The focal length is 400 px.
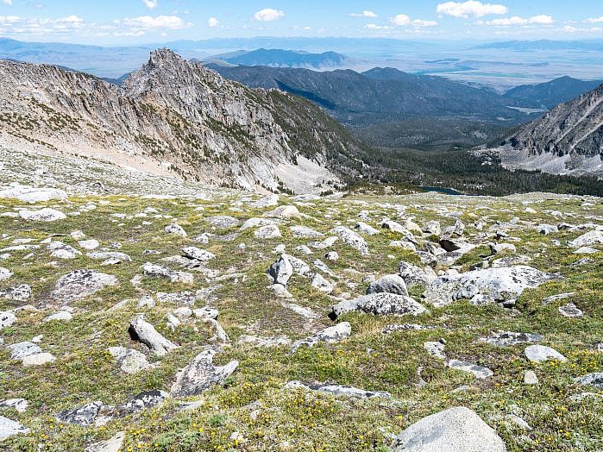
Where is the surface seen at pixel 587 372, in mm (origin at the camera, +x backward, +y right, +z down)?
(-11186, 8660, 4429)

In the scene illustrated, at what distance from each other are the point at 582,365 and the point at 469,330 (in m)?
4.33

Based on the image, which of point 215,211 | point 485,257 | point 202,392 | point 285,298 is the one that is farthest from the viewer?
point 215,211

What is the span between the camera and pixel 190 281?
21196 millimetres

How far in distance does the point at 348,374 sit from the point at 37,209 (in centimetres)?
2858

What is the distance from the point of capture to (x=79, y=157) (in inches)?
3147

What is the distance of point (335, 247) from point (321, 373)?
13.0 m

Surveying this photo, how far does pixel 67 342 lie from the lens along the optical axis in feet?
51.2

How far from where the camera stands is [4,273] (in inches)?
806

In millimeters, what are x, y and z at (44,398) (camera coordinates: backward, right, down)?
(-12718, -7548, 5156)

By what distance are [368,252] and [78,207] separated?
24.0 meters

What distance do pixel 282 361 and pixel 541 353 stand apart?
892 cm

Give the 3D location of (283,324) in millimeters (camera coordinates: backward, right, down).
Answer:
(-17461, -698, 4305)

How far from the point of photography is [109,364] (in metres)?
14.3

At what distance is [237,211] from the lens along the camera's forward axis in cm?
3567

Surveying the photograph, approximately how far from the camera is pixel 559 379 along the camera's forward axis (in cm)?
1096

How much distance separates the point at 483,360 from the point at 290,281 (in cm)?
1045

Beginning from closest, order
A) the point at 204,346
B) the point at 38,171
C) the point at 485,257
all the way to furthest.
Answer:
the point at 204,346, the point at 485,257, the point at 38,171

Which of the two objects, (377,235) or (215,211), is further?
(215,211)

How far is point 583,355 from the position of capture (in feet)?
39.8

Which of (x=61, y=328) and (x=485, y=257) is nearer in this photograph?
(x=61, y=328)

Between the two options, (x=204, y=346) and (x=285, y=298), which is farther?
(x=285, y=298)

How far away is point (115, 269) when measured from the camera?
73.0 ft
